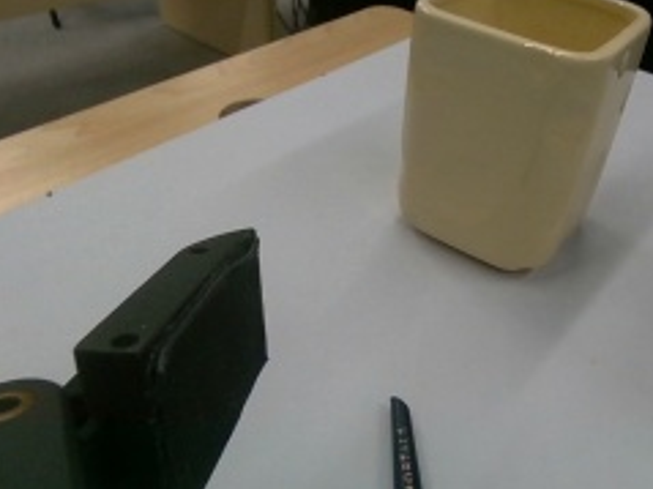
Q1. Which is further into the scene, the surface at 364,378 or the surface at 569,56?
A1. the surface at 364,378

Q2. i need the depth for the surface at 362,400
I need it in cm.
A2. 22.4 cm

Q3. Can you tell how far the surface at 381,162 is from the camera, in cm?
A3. 34.3 cm

